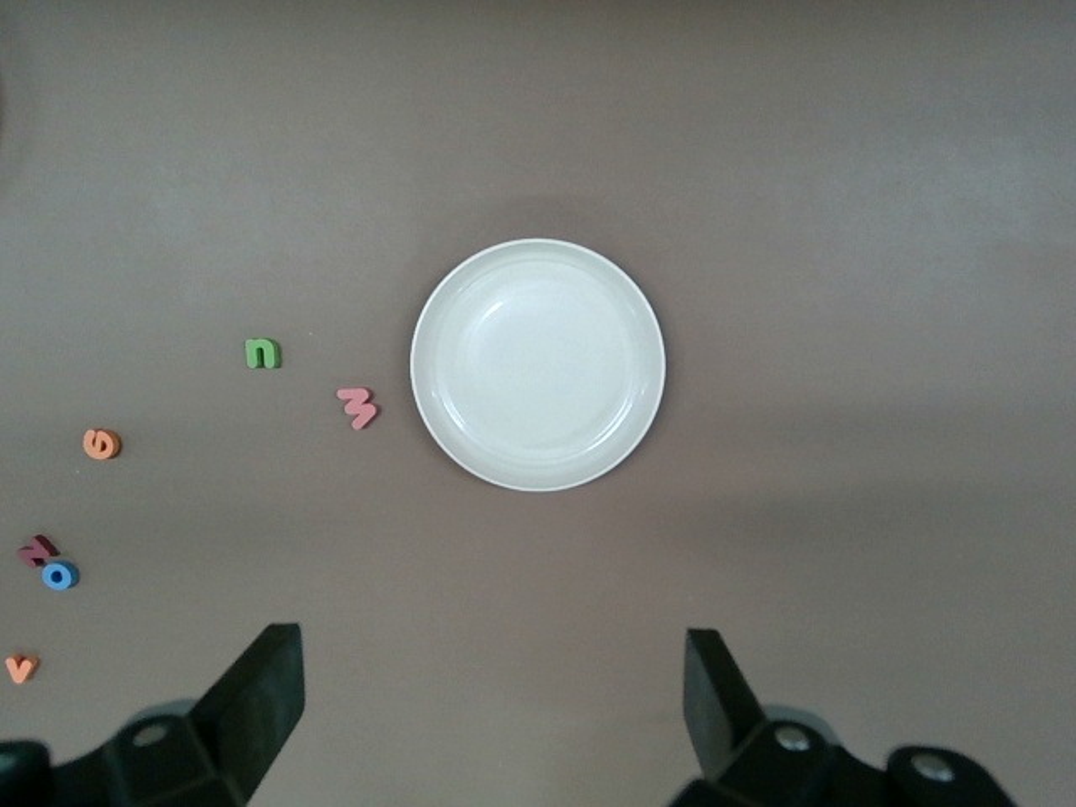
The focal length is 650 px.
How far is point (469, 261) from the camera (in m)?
0.494
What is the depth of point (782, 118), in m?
0.494
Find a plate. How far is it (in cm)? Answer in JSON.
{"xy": [535, 348], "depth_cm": 52.4}
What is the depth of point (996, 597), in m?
0.556
